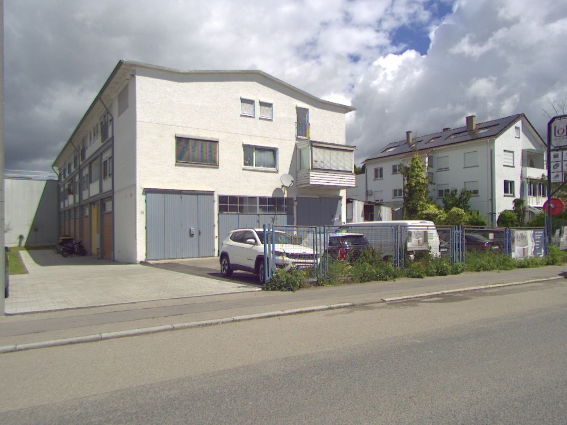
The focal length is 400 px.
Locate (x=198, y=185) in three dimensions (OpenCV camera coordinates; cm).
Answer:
(-458, -138, 2103)

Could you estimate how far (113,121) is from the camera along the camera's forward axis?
22.8 metres

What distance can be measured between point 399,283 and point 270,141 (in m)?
15.0

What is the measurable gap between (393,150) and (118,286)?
1681 inches

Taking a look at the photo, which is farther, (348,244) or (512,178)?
(512,178)

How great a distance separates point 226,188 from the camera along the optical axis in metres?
22.0

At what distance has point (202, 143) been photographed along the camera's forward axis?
21.7m

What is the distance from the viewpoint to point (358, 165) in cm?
5240

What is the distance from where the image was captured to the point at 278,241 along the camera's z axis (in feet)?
32.8

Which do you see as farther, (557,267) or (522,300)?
(557,267)

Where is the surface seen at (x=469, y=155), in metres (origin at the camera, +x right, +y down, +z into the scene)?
(18.17, -5.41, 40.34)

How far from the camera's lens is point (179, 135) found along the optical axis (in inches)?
824

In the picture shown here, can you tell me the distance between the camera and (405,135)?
165ft

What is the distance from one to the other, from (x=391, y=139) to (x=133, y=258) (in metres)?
42.9

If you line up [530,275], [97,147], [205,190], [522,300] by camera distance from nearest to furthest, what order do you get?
[522,300]
[530,275]
[205,190]
[97,147]

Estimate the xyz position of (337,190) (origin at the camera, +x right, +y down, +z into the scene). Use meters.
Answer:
(3.60, -1.42, 26.96)

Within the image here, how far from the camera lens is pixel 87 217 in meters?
30.3

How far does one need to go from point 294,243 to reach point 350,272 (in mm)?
1971

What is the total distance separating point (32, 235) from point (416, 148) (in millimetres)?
45584

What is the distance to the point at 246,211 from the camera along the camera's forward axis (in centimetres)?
2267

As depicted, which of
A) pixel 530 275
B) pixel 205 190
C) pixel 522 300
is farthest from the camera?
pixel 205 190

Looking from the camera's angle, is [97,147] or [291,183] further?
[97,147]

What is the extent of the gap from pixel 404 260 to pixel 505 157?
33210mm
